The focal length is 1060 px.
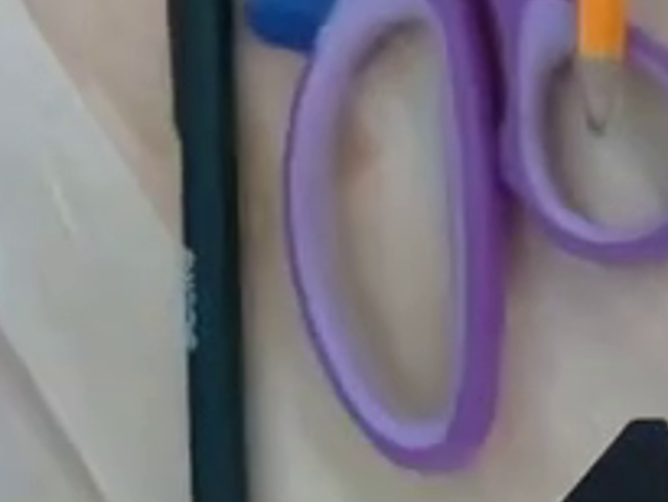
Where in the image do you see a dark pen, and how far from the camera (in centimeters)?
(213, 301), 20.1 centimeters

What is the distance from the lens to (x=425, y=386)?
0.183 metres

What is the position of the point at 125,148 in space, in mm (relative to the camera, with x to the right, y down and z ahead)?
(-38, -20, 221)

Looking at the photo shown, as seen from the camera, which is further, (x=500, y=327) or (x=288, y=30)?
(x=288, y=30)

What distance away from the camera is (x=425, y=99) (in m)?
0.187

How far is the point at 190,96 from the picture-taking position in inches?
8.12

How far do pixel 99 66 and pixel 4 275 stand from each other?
47mm

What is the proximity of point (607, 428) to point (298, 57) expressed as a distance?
8.9cm

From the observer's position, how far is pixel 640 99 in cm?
16.6

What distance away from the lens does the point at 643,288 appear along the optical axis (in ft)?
0.536

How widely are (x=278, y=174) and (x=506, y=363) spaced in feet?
0.187

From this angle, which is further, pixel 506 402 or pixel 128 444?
pixel 128 444

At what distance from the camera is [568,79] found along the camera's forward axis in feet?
0.566

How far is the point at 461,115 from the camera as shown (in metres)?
0.177

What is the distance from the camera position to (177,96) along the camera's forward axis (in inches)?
8.19

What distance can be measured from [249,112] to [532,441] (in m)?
0.082

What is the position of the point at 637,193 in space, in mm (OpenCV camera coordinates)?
(48, -9, 165)
